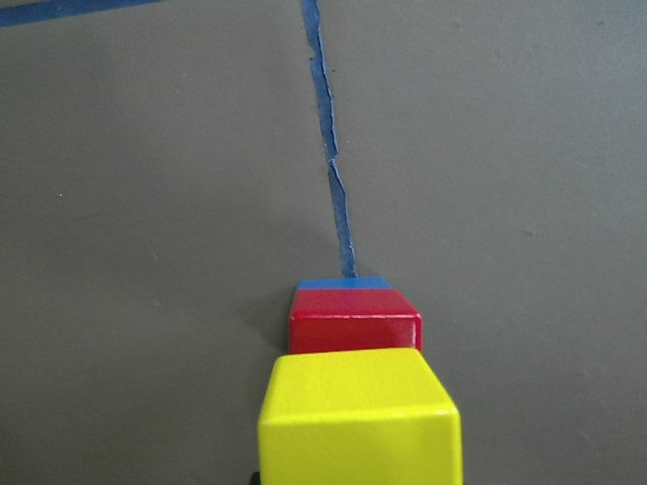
Depth estimate for the spot at pixel (306, 449), please. Give it in cm. A rough figure will do. Write numbers in words.
thirteen centimetres
Distance, the spot at pixel (264, 202) to the spot at pixel (568, 348) (cm)? A rough figure will do. Write numbers in words.
twenty centimetres
Tell me how far it is between the spot at pixel (315, 19) and the spot at pixel (306, 449). Give it in cm. A rough figure will do. Write numbers in words.
twenty-two centimetres
Can you tell if the spot at pixel (483, 256) is more than 11 centimetres away from the camera?
yes
what depth is the spot at pixel (264, 202) at
Give it in cm. A rough figure will do. Write numbers in words.
twenty-seven centimetres
What's the depth to the spot at pixel (315, 19) (cm)? A rough figure will do. Write numbers in words.
twenty-six centimetres
The spot at pixel (259, 348) and the spot at pixel (116, 468): distance (cm)? A rough figure will do. Write numbers in words.
eleven centimetres
